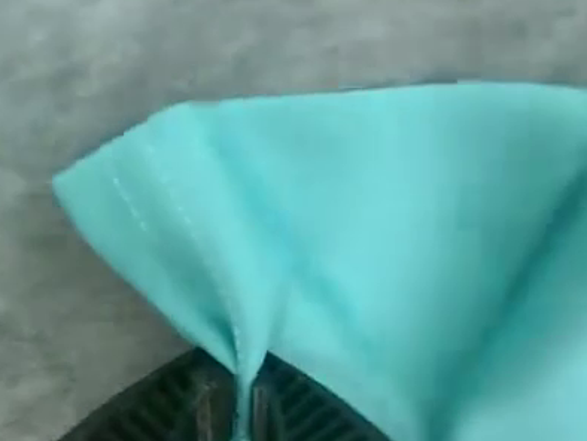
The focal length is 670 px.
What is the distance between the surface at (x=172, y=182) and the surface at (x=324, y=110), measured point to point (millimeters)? The distance is about 28 millimeters.
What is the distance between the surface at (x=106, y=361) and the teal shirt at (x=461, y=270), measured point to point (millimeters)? The distance is about 72 millimeters.
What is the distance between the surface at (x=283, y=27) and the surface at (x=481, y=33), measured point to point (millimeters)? The distance is about 33 millimeters.
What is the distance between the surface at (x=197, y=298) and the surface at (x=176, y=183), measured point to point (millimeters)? The distance is about 21 millimeters.
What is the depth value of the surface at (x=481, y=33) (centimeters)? Around 11.5 centimeters.
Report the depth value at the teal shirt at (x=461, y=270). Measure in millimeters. I'd say 125 millimeters.
